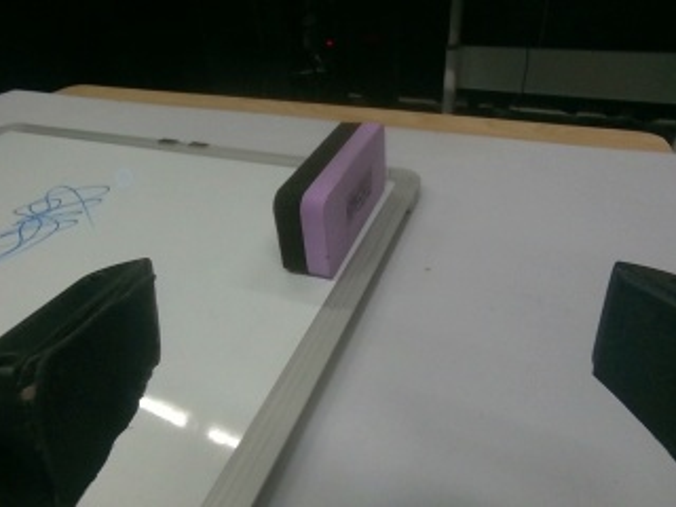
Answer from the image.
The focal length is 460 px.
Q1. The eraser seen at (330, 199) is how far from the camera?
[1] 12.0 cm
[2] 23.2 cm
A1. [2]

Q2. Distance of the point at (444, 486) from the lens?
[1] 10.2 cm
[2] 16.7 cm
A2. [2]

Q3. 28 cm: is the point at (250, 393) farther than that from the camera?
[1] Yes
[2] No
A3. [2]

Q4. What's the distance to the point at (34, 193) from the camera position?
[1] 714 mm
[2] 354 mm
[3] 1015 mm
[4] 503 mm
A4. [2]

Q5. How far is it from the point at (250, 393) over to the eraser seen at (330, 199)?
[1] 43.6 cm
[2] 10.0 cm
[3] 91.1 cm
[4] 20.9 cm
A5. [2]

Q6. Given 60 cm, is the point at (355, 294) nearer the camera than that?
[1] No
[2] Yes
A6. [2]

